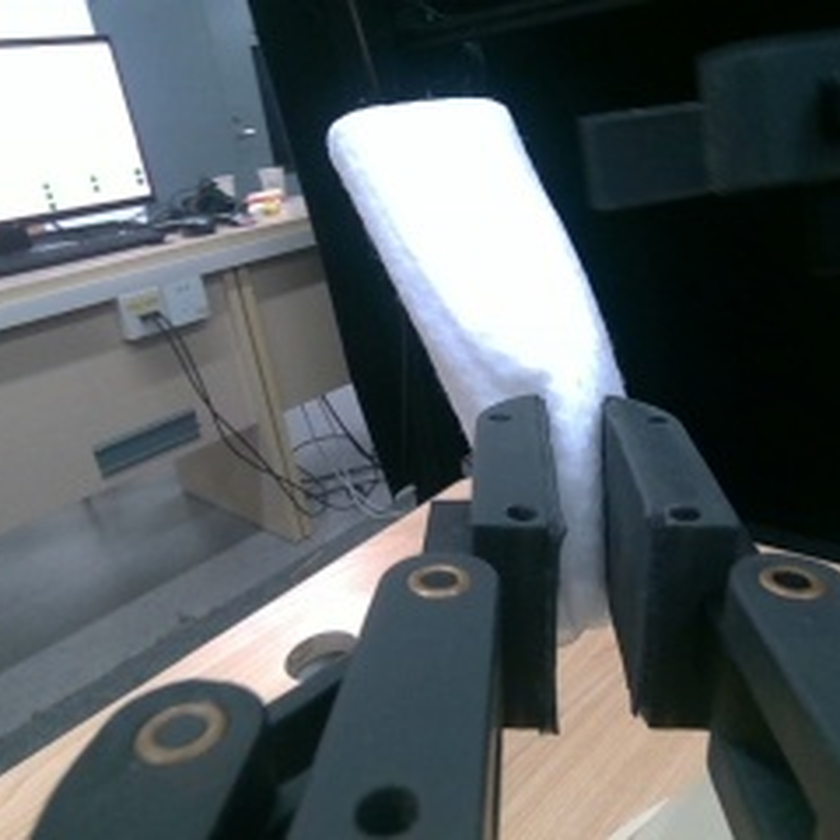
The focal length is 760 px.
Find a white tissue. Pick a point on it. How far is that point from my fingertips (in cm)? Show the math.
Where the fingertips would meet: at (562, 463), depth ≈ 11.2 cm
White tissue: at (463, 229), depth ≈ 10.0 cm
Forward = object depth − fingertip depth = 10.0 − 11.2 = -1.2 cm
Right of the fingertips ≈ -1.4 cm
Down from the fingertips ≈ -3.2 cm
Total distance = √(forward² + right² + down²) = √((-1.2)² + (-1.4)² + (-3.2)²) = 3.7 cm
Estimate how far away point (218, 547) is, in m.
1.75
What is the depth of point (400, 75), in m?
1.22
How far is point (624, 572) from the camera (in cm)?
8.5
